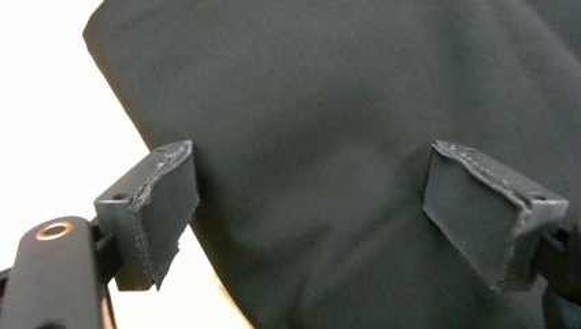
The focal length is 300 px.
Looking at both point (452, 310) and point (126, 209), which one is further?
point (452, 310)

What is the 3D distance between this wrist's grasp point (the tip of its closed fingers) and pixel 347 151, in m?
0.04

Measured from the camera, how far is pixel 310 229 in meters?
0.12

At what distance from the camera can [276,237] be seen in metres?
0.12

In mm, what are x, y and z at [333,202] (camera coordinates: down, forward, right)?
(16, 128, 18)

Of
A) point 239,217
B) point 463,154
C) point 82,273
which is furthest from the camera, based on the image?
point 239,217

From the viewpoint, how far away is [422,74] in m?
0.15

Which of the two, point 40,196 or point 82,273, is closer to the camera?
point 82,273

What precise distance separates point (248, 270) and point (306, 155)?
0.06 meters

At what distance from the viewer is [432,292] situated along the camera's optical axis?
117mm

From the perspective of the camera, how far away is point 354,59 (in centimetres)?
15.3

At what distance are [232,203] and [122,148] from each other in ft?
0.23

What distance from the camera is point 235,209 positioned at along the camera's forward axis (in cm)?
13.0

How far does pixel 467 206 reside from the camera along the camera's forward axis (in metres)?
0.09

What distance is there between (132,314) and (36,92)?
14.0cm

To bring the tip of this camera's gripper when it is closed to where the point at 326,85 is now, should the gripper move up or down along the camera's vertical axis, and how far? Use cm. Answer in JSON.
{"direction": "up", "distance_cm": 3.4}

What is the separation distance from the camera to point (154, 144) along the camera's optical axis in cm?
15.2

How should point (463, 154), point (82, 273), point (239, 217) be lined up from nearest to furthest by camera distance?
point (82, 273)
point (463, 154)
point (239, 217)

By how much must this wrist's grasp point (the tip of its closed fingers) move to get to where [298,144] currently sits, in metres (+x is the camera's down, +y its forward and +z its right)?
(-0.005, 0.029, -0.001)

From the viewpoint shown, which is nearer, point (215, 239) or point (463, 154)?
point (463, 154)

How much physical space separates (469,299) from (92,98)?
0.697 feet

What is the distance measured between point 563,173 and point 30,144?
26.2cm

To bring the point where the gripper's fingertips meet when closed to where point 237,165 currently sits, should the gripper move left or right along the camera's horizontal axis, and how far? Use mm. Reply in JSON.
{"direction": "left", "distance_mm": 28}

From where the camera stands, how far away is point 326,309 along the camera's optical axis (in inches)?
4.43

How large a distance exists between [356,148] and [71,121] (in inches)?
6.04

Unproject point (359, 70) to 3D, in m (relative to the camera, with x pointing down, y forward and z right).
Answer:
(-0.048, 0.150, 0.035)

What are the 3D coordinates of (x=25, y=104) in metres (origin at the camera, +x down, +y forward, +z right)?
(-0.033, 0.164, -0.148)
